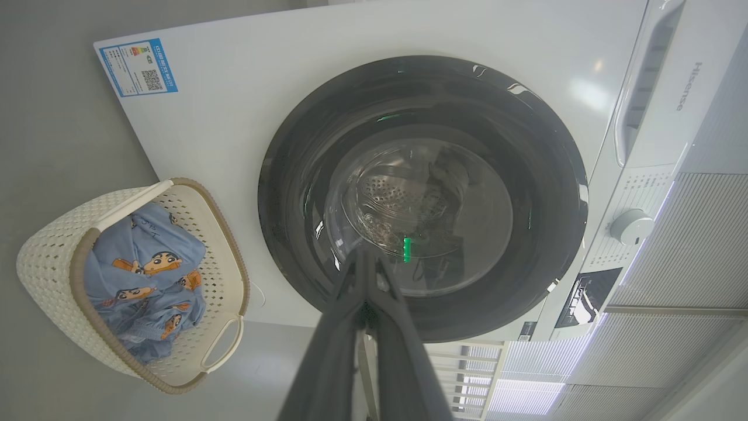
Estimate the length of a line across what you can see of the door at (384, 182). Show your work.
Actual size ≈ 44.2 cm
Edge pixels: (267, 148), (578, 240)
Apparent size = sqrt((578 - 267)^2 + (240 - 148)^2) = 324 px
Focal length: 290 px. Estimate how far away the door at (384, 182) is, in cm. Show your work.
Depth = focal length * actual size / apparent size = 290 * 44.2 / 324 = 39.6 cm
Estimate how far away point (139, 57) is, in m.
0.370
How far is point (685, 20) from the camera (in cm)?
28.1
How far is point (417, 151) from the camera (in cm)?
42.6
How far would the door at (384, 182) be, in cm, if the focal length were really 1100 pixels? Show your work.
Depth = focal length * actual size / apparent size = 1100 * 44.2 / 324 = 150.1 cm
